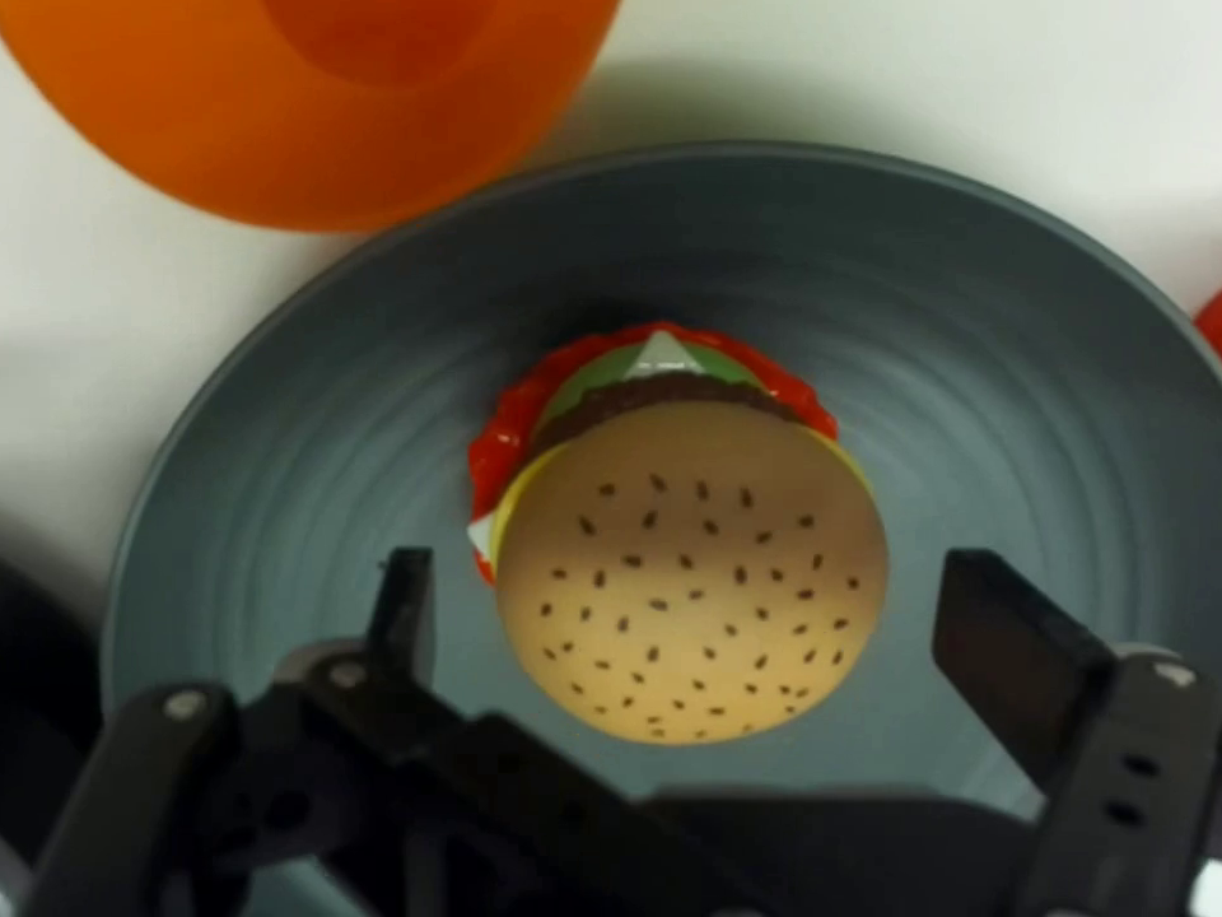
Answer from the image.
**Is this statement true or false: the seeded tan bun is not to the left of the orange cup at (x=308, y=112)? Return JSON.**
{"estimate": "true"}

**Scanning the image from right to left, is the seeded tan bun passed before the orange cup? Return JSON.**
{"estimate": "yes"}

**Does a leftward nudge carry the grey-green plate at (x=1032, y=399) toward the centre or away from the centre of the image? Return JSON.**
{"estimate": "toward the centre"}

